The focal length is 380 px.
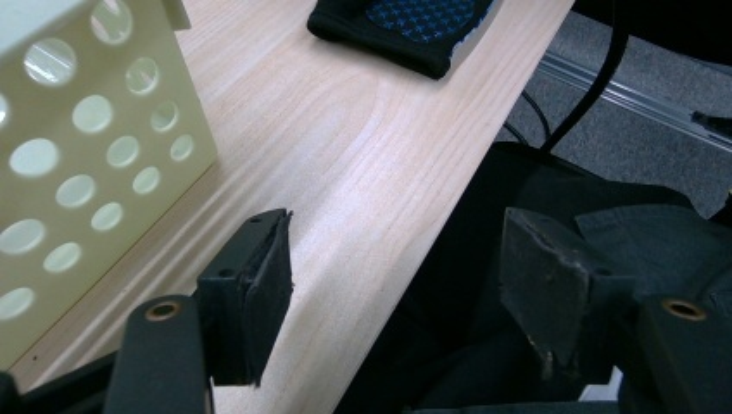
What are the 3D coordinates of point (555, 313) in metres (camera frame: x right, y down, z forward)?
(0.038, 0.022, 0.076)

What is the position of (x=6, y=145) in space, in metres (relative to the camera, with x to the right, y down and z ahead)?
(-0.073, -0.012, 0.075)

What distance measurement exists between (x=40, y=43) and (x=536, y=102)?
4.351ft

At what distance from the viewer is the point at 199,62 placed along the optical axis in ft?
0.563

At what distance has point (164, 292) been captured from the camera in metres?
0.122

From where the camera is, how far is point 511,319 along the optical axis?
249 mm

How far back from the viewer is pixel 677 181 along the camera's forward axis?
1.090 meters

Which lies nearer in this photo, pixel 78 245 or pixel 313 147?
pixel 78 245

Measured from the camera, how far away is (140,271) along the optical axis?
125 millimetres

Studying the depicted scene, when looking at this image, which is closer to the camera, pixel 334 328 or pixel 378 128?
pixel 334 328

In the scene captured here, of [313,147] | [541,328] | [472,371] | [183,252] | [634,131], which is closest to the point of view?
[541,328]

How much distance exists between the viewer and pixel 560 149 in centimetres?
111.9

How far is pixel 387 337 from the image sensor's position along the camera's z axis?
0.813 ft

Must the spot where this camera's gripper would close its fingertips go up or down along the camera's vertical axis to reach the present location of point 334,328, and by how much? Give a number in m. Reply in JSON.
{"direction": "down", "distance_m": 0.032}

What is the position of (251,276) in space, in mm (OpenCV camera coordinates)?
(-22, 13, 71)

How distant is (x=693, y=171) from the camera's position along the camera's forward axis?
3.651ft

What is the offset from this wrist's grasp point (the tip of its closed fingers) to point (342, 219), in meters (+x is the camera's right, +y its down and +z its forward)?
(-0.018, -0.003, 0.026)

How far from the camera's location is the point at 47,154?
0.275 feet

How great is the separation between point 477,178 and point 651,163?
3.723ft

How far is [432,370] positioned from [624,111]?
133.4 centimetres

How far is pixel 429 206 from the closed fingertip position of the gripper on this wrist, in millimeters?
36

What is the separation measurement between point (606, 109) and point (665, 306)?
140.7 cm

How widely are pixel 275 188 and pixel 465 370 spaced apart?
160 mm

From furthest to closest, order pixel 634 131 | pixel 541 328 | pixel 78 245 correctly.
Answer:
pixel 634 131
pixel 78 245
pixel 541 328

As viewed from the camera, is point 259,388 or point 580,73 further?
point 580,73

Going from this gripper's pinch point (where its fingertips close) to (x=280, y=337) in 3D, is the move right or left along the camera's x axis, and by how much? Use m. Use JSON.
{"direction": "left", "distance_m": 0.037}

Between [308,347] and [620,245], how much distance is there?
0.224 meters
